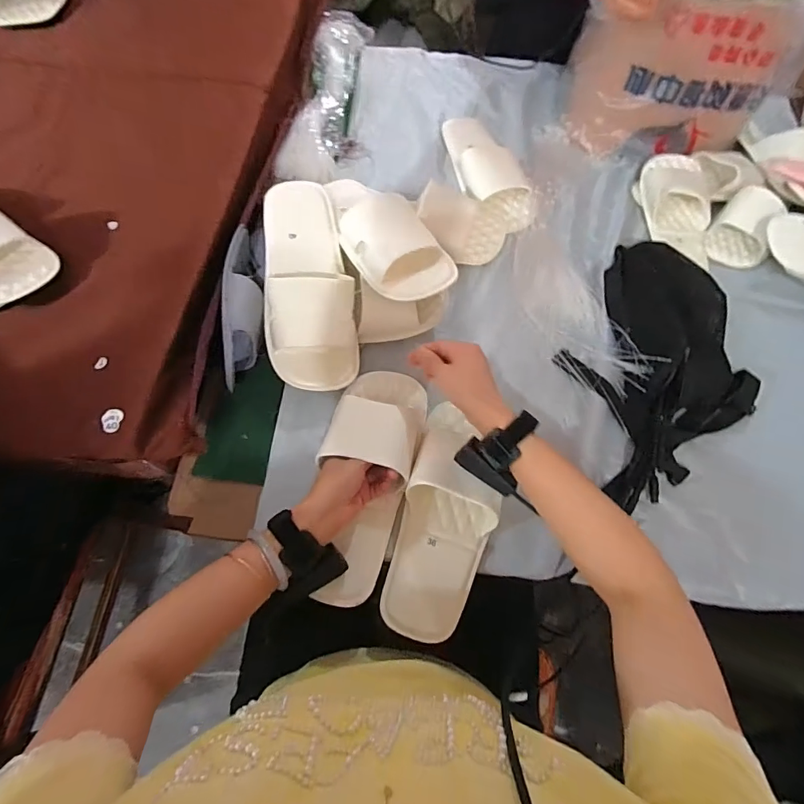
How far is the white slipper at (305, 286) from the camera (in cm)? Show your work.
Edge pixels: (309, 182), (312, 391)
Actual span across the view ~ 26.3 cm
Span in the image = sqrt((312 - 309)**2 + (391 - 182)**2) = 209 px
Focal length ~ 440 px
Depth = focal length * actual span / span in the image = 440 * 26.3 / 209 = 55.4 cm
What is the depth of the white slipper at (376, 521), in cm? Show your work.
Edge pixels: (391, 372), (321, 603)
Actual span across the view ~ 28.4 cm
Span in the image = sqrt((391 - 321)**2 + (603 - 372)**2) = 241 px
Depth = focal length * actual span / span in the image = 440 * 28.4 / 241 = 51.9 cm
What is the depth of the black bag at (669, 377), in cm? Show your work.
Edge pixels: (607, 270), (687, 478)
Actual span across the view ~ 28.7 cm
Span in the image = sqrt((687 - 607)**2 + (478 - 270)**2) = 223 px
Depth = focal length * actual span / span in the image = 440 * 28.7 / 223 = 56.6 cm
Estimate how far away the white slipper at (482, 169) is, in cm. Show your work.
Edge pixels: (441, 128), (534, 218)
Actual span across the view ~ 21.3 cm
Span in the image = sqrt((534 - 441)**2 + (218 - 128)**2) = 129 px
Depth = focal length * actual span / span in the image = 440 * 21.3 / 129 = 72.7 cm
